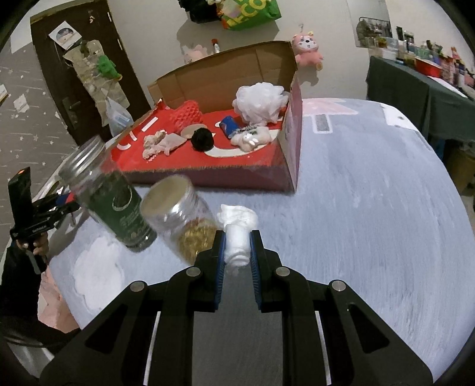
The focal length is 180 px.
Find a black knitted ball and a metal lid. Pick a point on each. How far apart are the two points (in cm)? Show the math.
Black knitted ball: pixel (202, 139), depth ≈ 26.8 cm
Metal lid: pixel (88, 153), depth ≈ 11.5 cm
Difference across the image ≈ 8.5 cm
Depth difference = 26.8 − 11.5 = 15.3 cm
Total distance = √(difference across the image² + depth difference²) = √(8.5² + 15.3²) = 17.5 cm
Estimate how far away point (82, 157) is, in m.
0.111
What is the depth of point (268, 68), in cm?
30.3
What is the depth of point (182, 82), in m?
0.385
